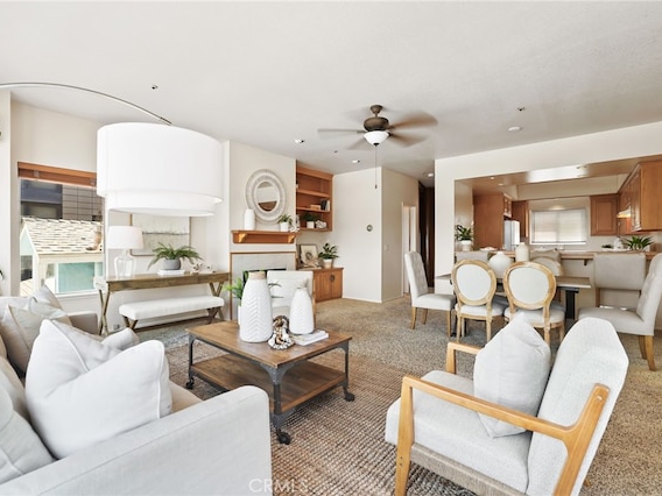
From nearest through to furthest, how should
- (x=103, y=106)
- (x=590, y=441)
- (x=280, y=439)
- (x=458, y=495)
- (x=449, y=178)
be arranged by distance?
(x=590, y=441) → (x=458, y=495) → (x=280, y=439) → (x=103, y=106) → (x=449, y=178)

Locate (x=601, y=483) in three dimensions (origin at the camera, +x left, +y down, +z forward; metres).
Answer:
(-1.28, 1.12, 1.60)

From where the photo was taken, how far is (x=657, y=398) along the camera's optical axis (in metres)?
2.45

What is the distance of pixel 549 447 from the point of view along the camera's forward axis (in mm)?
1077

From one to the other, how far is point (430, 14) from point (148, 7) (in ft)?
5.93

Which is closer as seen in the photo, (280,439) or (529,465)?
(529,465)

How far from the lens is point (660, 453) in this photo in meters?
1.84

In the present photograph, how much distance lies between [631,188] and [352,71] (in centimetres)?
506

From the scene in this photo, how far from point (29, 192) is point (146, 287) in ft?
5.54

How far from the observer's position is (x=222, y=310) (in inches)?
189

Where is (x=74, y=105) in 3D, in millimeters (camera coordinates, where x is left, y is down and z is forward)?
(2809, -1557, 3460)

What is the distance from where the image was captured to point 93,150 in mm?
3913

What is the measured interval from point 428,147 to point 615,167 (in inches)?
98.8

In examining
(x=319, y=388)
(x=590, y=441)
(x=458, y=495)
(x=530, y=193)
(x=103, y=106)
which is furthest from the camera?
(x=530, y=193)

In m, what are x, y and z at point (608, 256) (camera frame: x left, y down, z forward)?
(-3.21, 0.10, 3.91)

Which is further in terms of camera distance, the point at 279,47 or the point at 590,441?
the point at 279,47

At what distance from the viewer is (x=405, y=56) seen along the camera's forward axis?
263 cm

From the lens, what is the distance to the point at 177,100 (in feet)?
11.0

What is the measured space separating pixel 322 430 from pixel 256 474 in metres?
1.00

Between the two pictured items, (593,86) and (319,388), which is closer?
(319,388)

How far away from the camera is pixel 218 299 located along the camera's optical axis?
4.29 metres

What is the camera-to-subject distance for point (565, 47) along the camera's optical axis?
2.52 meters

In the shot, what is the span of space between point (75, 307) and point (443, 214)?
5483mm
